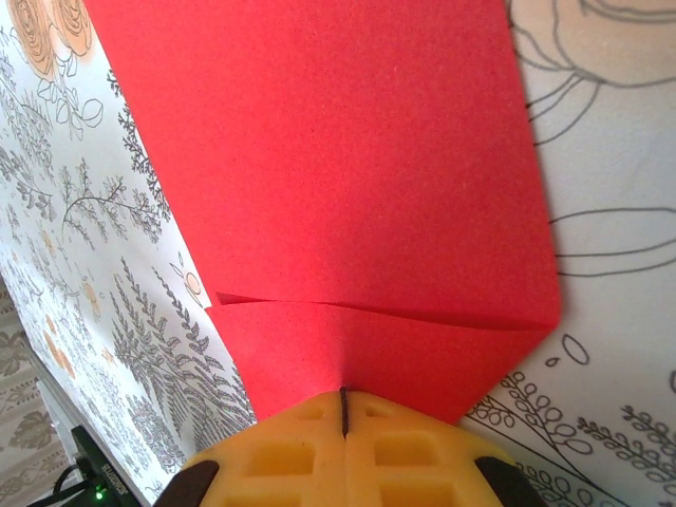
What is the distance between the camera and the surface at 274,237 (cm)? Reply in plain English. The camera is 9.1 centimeters from the surface at 274,237.
Of the surface at 47,177 and the surface at 415,289, which lies nearer to the camera? Reply in plain English. I'd say the surface at 415,289.
Is the surface at 59,72 nearer to the camera than the surface at 654,335, or the other way round? Reply in plain English. Going with the surface at 654,335.
Camera-to-surface at 390,452 range (cm)? Reply in plain English. About 7.1 centimeters.
Tell me how far into the scene the surface at 202,173 sits, measured from the camera. Answer in cm. Reply in plain English. 10.3 centimeters, roughly.
I'd like to know the distance between the surface at 274,237 and the surface at 390,452. Answer in cm. Reply in plain English. About 4.9 centimeters, straight-line.
